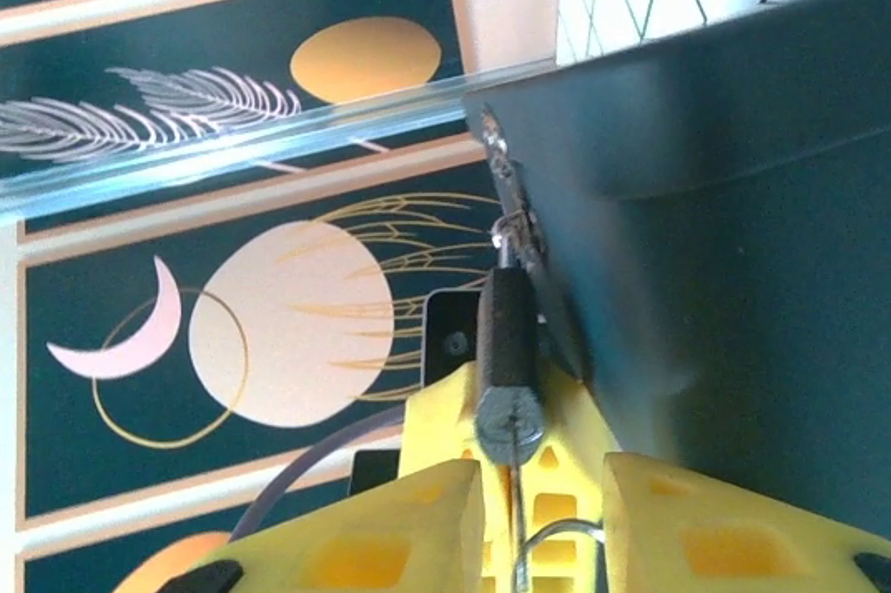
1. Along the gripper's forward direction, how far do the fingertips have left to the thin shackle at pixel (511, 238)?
It's 6.5cm.
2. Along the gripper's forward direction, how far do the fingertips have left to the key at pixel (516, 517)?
It's 3.2cm.
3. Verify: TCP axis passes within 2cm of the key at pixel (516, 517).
No
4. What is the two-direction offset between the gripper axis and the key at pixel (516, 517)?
It's 0.4cm to the left and 4.2cm down in the gripper's frame.
